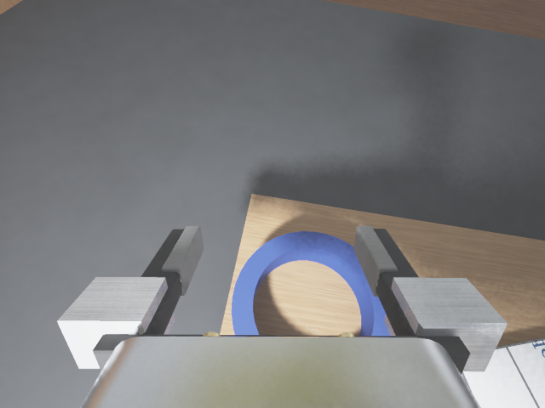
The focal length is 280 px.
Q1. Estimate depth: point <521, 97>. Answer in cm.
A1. Its depth is about 35.2 cm.

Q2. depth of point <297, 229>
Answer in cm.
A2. Depth: 22.9 cm.

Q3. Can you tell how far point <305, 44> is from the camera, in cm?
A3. That's 38.3 cm.

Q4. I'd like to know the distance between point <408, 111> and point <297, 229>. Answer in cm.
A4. Best guess: 20.7 cm.

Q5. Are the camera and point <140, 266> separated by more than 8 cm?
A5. yes

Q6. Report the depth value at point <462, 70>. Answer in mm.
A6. Somewhere near 375 mm.

